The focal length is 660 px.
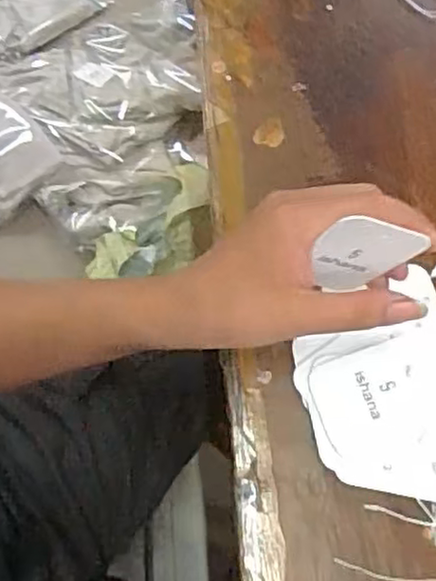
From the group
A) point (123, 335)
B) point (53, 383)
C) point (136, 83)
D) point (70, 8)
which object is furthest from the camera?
point (70, 8)

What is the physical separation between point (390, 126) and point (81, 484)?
14.76 inches

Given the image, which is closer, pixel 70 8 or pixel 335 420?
pixel 335 420

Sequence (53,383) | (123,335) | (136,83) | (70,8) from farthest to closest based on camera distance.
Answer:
(70,8)
(136,83)
(53,383)
(123,335)

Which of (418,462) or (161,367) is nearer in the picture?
(418,462)

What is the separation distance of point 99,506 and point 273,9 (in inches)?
16.91

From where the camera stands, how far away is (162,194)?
1160mm

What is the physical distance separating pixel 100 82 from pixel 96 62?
0.068 metres

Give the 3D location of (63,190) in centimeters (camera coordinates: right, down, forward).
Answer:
(-27.8, -18.2, 116.1)

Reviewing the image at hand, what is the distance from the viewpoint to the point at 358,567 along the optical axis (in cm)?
36.6

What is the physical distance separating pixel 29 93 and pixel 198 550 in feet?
2.897

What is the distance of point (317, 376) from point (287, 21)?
0.907ft

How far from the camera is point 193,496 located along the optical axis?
1081 millimetres

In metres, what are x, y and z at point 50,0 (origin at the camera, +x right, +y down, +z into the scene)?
(-0.363, -0.629, 1.370)

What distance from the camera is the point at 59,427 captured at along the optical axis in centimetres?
55.0

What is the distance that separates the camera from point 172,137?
121.0 centimetres

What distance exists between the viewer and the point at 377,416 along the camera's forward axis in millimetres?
376

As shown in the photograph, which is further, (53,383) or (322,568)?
(53,383)

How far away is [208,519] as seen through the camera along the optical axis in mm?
1088

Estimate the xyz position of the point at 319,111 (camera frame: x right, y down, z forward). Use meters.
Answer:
(0.073, -0.129, 0.470)

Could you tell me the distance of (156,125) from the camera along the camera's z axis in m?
1.211

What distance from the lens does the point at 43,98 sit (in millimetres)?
1239

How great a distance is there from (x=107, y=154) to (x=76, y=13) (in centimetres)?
39.5
